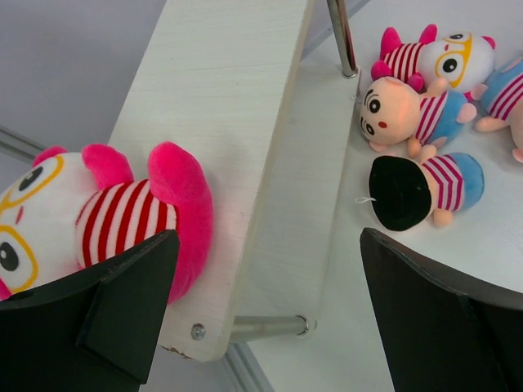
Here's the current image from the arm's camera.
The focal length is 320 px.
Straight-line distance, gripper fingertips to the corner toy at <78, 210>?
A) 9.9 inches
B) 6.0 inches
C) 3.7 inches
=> B) 6.0 inches
